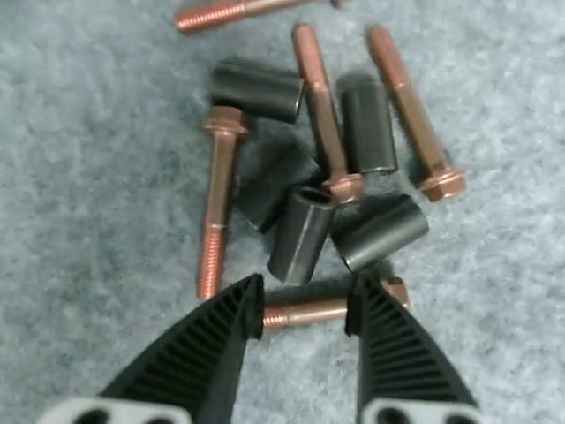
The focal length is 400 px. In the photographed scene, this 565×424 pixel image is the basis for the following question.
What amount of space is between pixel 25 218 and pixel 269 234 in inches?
3.83

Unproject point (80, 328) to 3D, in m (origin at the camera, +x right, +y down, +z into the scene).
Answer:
(-0.083, 0.045, 0.156)

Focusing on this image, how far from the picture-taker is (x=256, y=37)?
0.165 meters

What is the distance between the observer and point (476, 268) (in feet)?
0.518

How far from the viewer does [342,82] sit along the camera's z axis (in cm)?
16.4

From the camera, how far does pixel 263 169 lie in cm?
15.7

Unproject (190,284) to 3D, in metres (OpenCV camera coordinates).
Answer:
(-0.040, 0.028, 0.157)

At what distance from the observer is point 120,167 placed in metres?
0.160

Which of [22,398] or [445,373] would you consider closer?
[445,373]

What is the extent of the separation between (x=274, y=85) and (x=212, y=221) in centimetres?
5.6

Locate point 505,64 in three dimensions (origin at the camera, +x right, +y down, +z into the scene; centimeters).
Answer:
(8.8, -6.1, 16.5)

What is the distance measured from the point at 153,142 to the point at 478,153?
13.2 centimetres

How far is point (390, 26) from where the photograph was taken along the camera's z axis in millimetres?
166

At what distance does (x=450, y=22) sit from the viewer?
0.166 meters

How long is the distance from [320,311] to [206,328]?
0.058 m

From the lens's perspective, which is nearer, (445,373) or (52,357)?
(445,373)

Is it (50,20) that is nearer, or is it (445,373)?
(445,373)

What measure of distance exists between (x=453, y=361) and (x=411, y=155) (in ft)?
0.272

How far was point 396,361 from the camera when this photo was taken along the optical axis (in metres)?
0.089

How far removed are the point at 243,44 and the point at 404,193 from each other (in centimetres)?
9.0

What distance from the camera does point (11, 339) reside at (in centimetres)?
15.6
